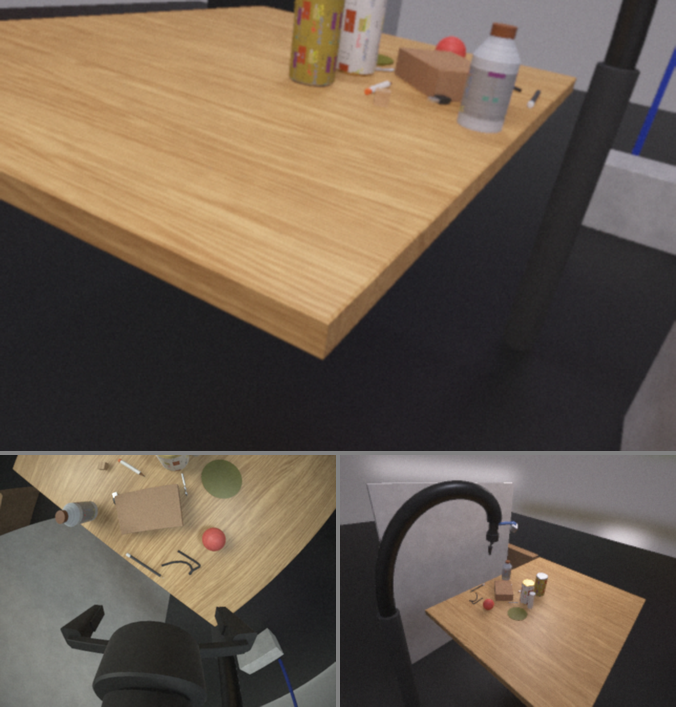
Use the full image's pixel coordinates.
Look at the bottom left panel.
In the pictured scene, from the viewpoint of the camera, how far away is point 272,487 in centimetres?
29.3

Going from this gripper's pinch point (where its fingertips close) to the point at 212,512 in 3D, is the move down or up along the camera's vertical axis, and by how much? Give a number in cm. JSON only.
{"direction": "up", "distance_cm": 19.3}

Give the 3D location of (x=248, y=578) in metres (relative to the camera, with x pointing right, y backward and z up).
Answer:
(0.231, -0.418, 0.008)

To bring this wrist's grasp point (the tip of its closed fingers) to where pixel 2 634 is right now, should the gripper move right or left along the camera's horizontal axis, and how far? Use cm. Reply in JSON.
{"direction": "left", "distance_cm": 52.8}

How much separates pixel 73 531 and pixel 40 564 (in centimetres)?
43.0

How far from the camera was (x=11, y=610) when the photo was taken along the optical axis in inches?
14.36

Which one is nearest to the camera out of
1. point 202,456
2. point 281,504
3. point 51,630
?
point 202,456

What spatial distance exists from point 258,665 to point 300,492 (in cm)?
166.2

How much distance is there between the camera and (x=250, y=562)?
1.300 ft

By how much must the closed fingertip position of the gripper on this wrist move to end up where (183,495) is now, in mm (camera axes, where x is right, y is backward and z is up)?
(45, -201, 230)

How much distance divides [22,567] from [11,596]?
16.9 cm

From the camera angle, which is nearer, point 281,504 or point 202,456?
point 202,456

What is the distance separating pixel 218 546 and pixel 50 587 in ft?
2.19

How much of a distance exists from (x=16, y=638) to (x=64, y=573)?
40.1cm

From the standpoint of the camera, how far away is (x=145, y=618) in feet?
2.79

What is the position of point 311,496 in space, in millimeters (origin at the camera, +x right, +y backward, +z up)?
(407, -274, 239)

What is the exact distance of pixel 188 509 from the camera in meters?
0.35

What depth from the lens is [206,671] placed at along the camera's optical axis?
6.168ft

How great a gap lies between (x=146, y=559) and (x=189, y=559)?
11.7 centimetres

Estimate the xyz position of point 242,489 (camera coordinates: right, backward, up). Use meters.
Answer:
(0.180, -0.311, 0.221)

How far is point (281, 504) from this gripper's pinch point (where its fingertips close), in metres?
0.42

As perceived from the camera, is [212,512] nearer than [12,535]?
Yes

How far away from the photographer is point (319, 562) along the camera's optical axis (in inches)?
40.27

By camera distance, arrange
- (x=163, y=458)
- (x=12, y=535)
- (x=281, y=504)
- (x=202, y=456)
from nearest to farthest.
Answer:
(x=163, y=458)
(x=202, y=456)
(x=281, y=504)
(x=12, y=535)

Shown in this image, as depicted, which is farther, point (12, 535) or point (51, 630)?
point (12, 535)

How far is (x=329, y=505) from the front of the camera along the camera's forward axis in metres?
0.27

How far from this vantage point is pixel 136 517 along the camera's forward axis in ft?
1.10
